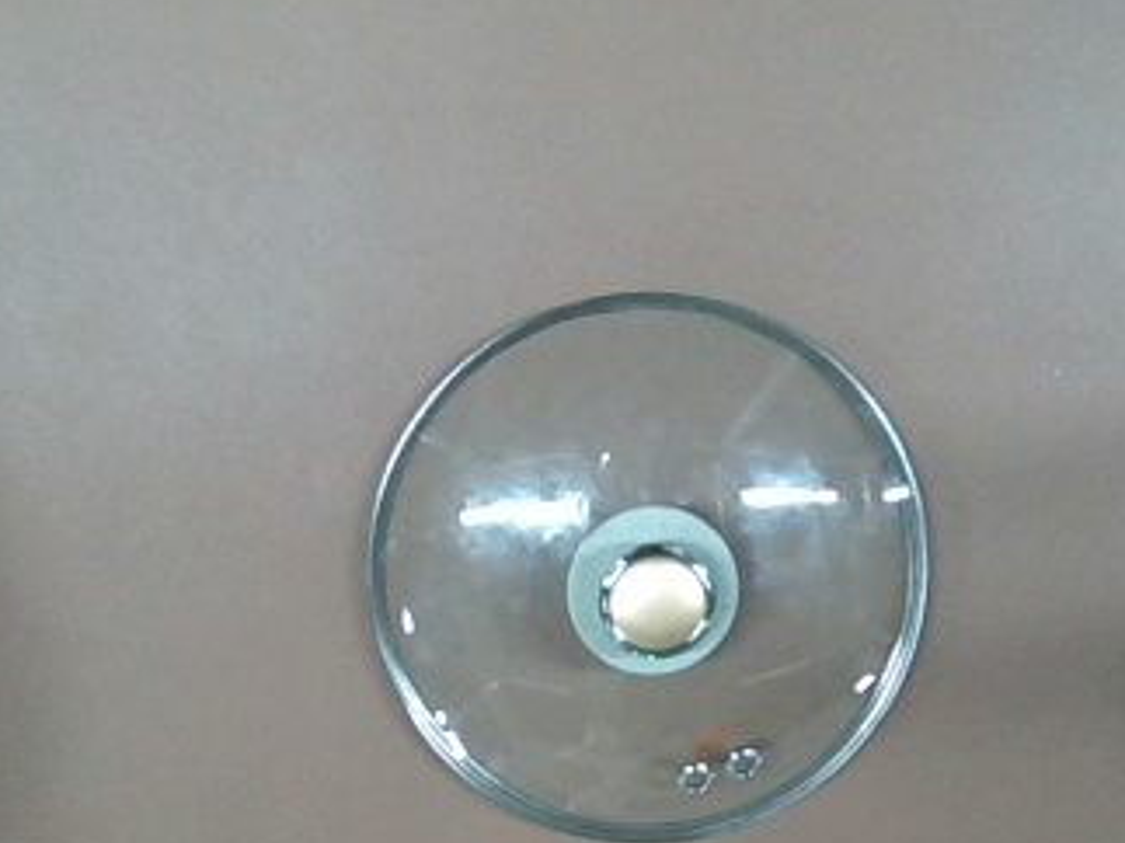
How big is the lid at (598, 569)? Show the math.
True size ≈ 24.1 cm
Endpoints: (370, 585), (923, 548)
Size in the image = √((923 - 370)² + (585 - 548)²) = 554 px
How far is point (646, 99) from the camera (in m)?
0.557
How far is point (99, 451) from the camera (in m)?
0.587
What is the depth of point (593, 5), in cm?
55.1
